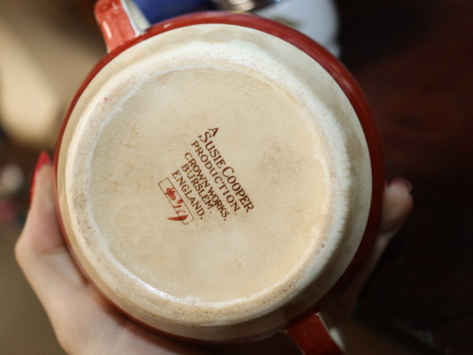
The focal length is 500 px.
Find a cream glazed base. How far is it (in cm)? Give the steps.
Pixel: (215, 182)
Edge pixels: (140, 43), (287, 319)
Apparent span = sqrt((287 - 140)^2 + (319 - 43)^2) = 313 px
Physical span: about 10.4 cm
Depth = focal length * physical span / apparent span = 500 * 10.4 / 313 = 16.6 cm
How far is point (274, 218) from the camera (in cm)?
16.3
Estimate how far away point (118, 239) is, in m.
0.170
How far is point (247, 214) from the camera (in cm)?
16.4
